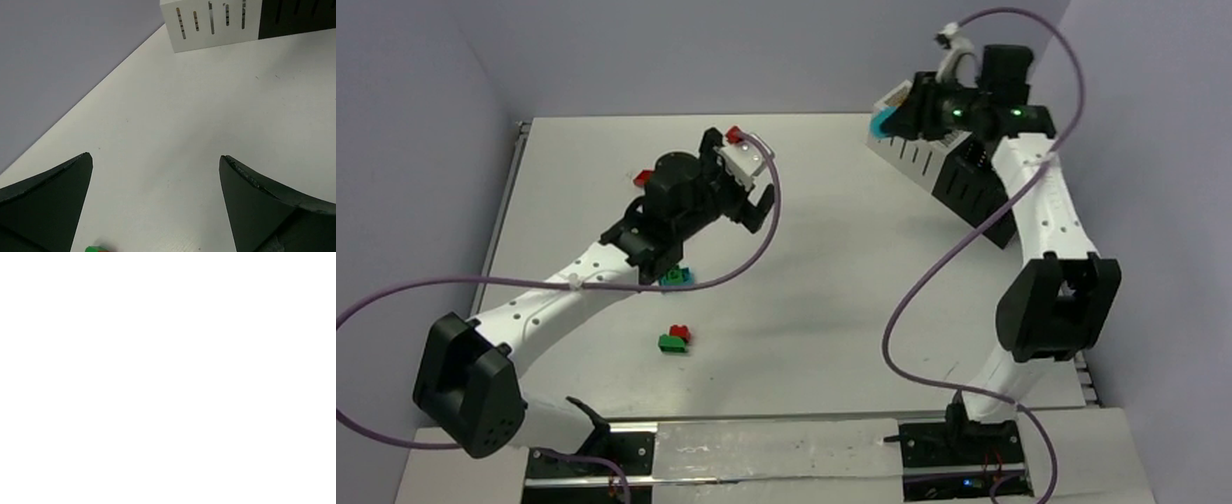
Distance of the spot at pixel (325, 188) from the lens?
a. 22.7in
b. 38.5in
c. 13.3in
d. 65.5in
c.
Estimate depth: the spot at pixel (263, 193).
a. 1.6in
b. 3.4in
b.
Give me the depth of the spot at pixel (36, 161).
a. 19.6in
b. 10.3in
c. 5.4in
d. 37.4in
a.
